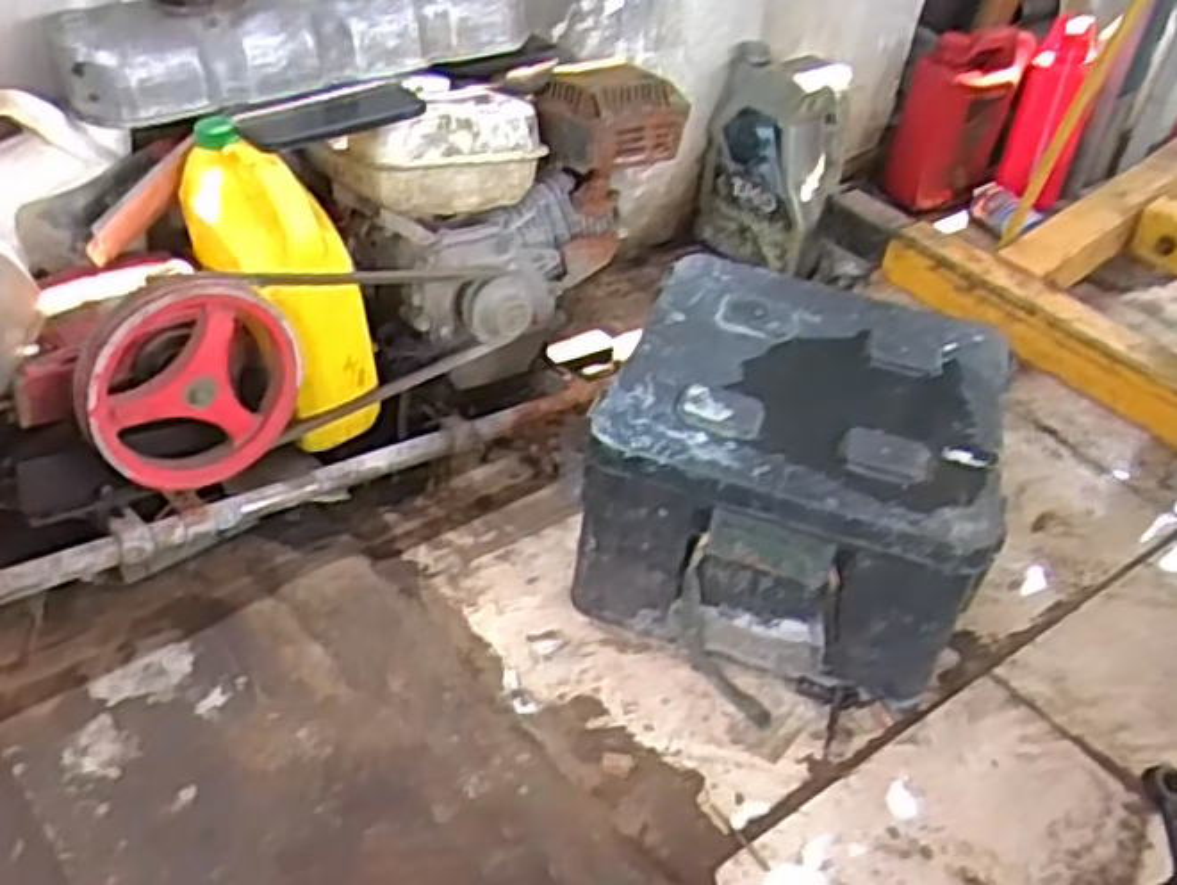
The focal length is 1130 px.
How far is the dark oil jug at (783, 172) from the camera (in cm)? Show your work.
Edge pixels: (808, 55), (753, 265)
Real size ≈ 30.8 cm
Size in the image = √((808 − 753)² + (265 − 55)²) = 217 px
Depth = focal length × real size / size in the image = 1130 × 30.8 / 217 = 160.4 cm
